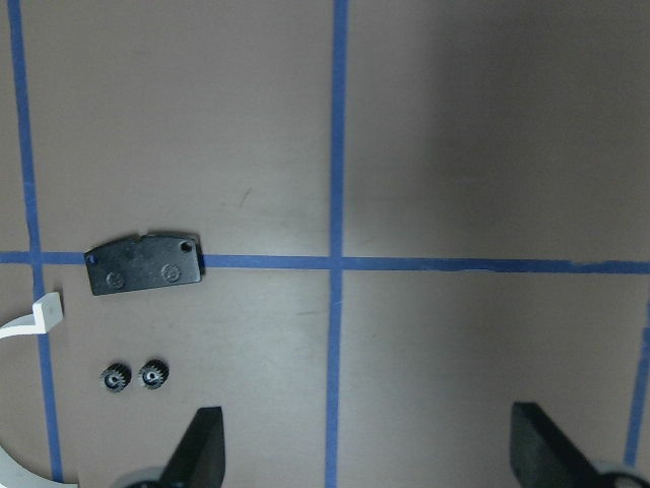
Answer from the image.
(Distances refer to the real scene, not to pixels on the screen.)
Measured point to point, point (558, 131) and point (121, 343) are 38 cm apart.
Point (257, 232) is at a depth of 36 cm.
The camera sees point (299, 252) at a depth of 37 cm.
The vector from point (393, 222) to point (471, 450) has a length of 20 cm.
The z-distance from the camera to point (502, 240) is 35 cm.
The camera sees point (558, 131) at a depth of 34 cm.
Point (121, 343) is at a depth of 39 cm.
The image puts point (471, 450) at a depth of 39 cm.
